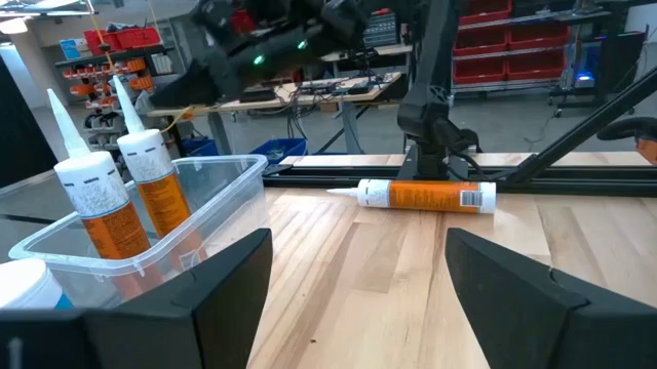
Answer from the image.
Suppose the bin @ [224, 226] moved straight down the image without any sideways drift. Would it end up in the left half of the frame?
Answer:
Yes
Is the pixel column number of the bin @ [224, 226] lower than that of the image's centre column?
Answer:
Yes
